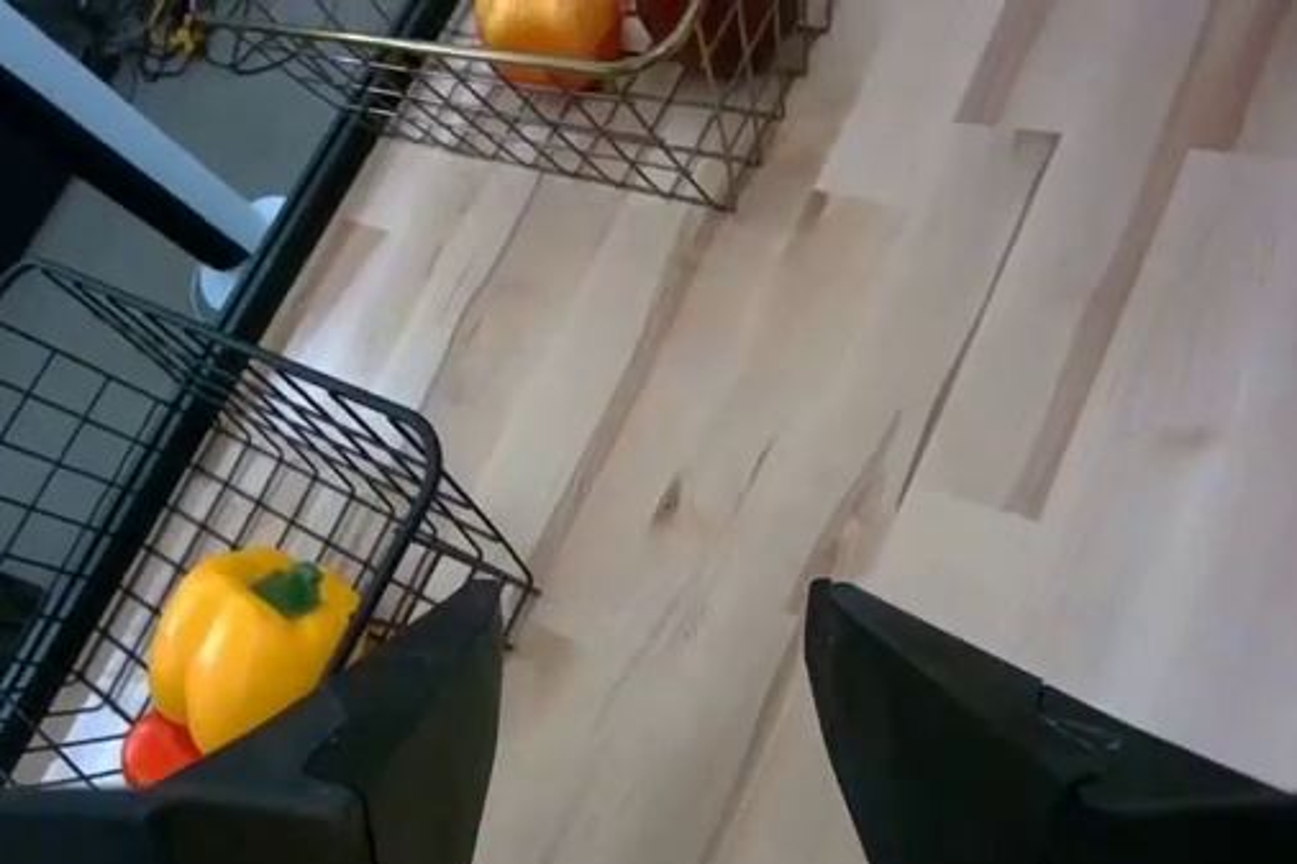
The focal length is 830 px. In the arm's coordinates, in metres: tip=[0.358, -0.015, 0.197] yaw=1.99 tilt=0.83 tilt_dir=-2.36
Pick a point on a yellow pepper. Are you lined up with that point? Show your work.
Yellow pepper: at (257, 606)
Where the gripper would land if it went straight down: (832, 749)
Error right in the image ≈ -0.208 m
Error up in the image ≈ 0.057 m
Image right, in the arm's axes = (cos(yaw), sin(yaw)) = (cos(1.99), sin(1.99)) = (-0.407, 0.913)
Image up, in the arm's axes = (-sin(yaw), cos(yaw)) = (-0.913, -0.407)
Move = error right × image right + error up × image up = -0.208 × (-0.407, 0.913) + 0.057 × (-0.913, -0.407) = (0.033, -0.213) m
Goal = tip + move = (0.358, -0.015) + (0.033, -0.213) = (0.391, -0.228) m
Distance to move = √(0.033² + (-0.213)²) = 0.216 m
Lined up (within 0.02 m)? 0.216 ≥ 0.02, so no
